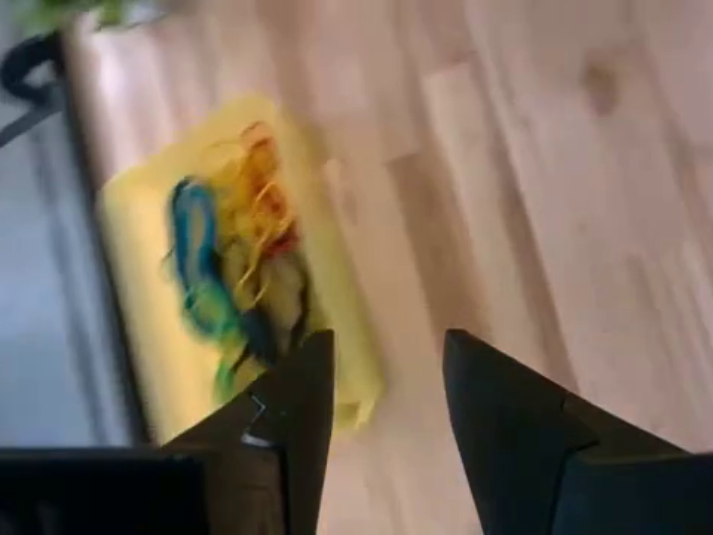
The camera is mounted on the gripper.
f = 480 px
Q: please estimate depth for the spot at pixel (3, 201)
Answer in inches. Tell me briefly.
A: The depth of the spot at pixel (3, 201) is 80.7 in.
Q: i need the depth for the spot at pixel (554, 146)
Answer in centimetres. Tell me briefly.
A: The spot at pixel (554, 146) appears at a camera distance of 32.1 cm.
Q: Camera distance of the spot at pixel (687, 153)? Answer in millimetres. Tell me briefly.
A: The estimated depth of the spot at pixel (687, 153) from the camera is 291 mm.
